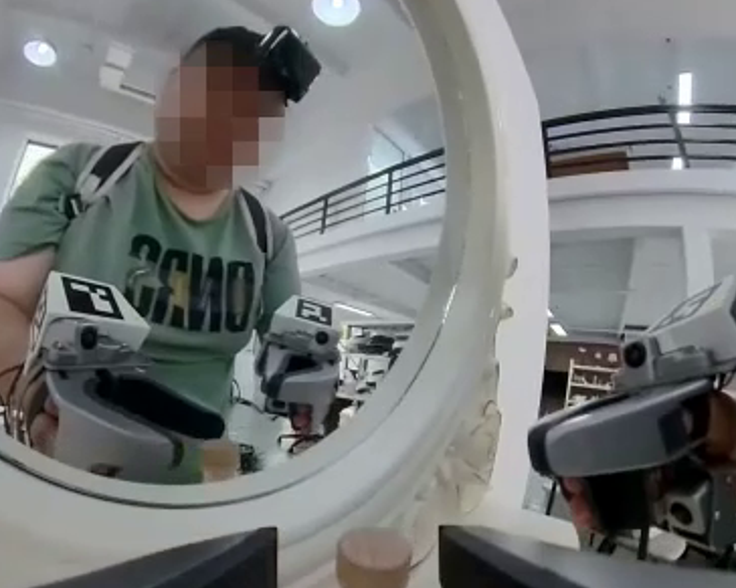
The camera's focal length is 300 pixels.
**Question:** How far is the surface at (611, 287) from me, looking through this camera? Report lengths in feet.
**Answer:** 12.0 ft.

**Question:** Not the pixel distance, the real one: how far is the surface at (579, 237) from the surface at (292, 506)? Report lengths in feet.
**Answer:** 10.5 ft.

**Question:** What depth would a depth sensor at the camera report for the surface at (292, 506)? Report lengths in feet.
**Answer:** 0.4 ft.

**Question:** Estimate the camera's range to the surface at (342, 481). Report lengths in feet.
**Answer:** 0.5 ft.

